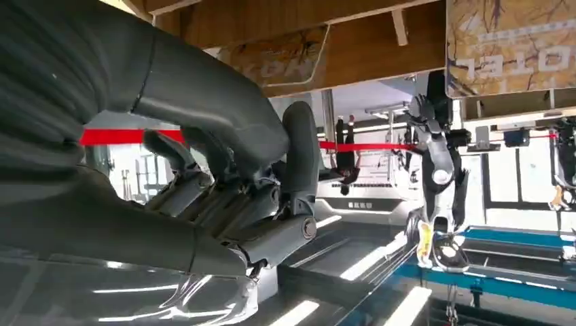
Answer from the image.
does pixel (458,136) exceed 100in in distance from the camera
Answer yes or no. No.
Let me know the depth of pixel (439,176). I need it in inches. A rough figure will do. 64in.
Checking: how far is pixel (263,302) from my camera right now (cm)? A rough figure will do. Looks like 389cm.
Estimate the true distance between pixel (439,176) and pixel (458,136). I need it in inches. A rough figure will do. About 12in, straight-line.
